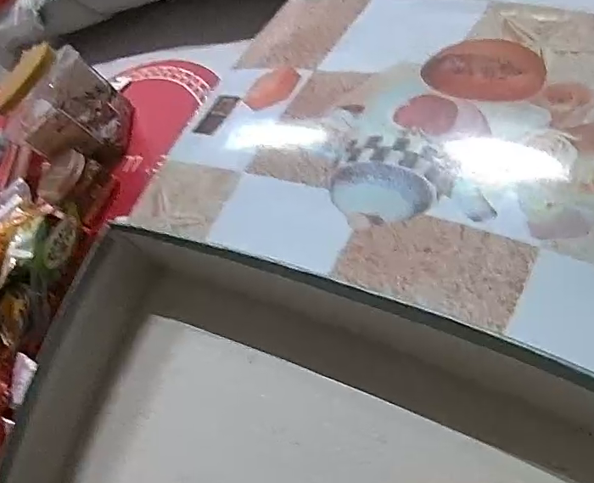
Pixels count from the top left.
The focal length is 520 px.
1. Pick the nearer of the spot at pixel (539, 477) and the spot at pixel (345, 70). Use a full sentence.
Comparing how far the spot at pixel (539, 477) and the spot at pixel (345, 70) are from the camera, the nearer is the spot at pixel (539, 477).
2. the depth at the spot at pixel (103, 279)? Use a full sentence.
In this image, the depth of the spot at pixel (103, 279) is roughly 8.2 inches.
3. How far is the spot at pixel (279, 388) from where the picture was taken? Use a full sentence.
The z-distance from the camera to the spot at pixel (279, 388) is 6.6 inches.
4. Work out which of the spot at pixel (558, 245) and the spot at pixel (432, 142) is closer to the camera. Use a full sentence.
Comparing the spot at pixel (558, 245) and the spot at pixel (432, 142), the smaller distance from the camera belongs to the spot at pixel (558, 245).
5. For this image, determine the depth of the spot at pixel (473, 94). Use a full sentence.
Along the camera's viewing axis, the spot at pixel (473, 94) is 7.8 inches out.
6. How much is the distance from the spot at pixel (432, 142) to the spot at pixel (345, 70)? Use a full sentence.
Measured point to point, the spot at pixel (432, 142) and the spot at pixel (345, 70) are 2.8 inches apart.
